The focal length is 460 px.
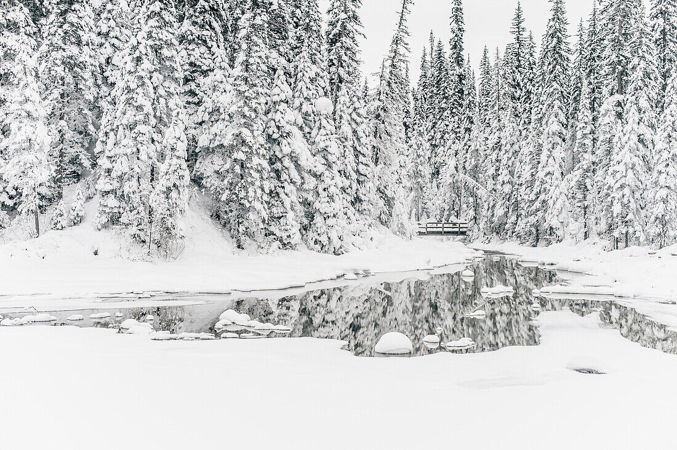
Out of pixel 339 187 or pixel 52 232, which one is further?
pixel 339 187

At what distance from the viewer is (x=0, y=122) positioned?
81.8 ft

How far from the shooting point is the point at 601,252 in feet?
103

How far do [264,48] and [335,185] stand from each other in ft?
29.5

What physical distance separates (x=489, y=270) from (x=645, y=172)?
39.4 feet

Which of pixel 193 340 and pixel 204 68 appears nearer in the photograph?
pixel 193 340

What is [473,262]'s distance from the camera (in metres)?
34.5

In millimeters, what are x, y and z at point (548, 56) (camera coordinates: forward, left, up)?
(37344, -17051, 13656)

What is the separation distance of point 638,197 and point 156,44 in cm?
2973

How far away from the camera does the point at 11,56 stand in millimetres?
25781

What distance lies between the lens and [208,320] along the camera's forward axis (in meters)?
14.4

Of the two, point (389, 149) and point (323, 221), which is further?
point (389, 149)

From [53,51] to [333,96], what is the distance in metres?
16.6

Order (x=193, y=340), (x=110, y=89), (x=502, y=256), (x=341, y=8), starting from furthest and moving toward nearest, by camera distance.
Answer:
(x=502, y=256) → (x=341, y=8) → (x=110, y=89) → (x=193, y=340)

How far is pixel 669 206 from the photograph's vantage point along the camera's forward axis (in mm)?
28297

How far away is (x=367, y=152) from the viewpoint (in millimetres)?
32875

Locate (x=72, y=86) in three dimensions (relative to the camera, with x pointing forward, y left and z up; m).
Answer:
(25.06, 14.49, 7.56)

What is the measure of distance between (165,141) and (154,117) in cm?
137

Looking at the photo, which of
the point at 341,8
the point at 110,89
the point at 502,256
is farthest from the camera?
the point at 502,256

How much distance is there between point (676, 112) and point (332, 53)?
21923mm

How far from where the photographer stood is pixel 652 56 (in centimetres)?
3034

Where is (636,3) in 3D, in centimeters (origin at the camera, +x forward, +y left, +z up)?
(3095, -2001, 1488)

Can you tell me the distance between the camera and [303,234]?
29.0m
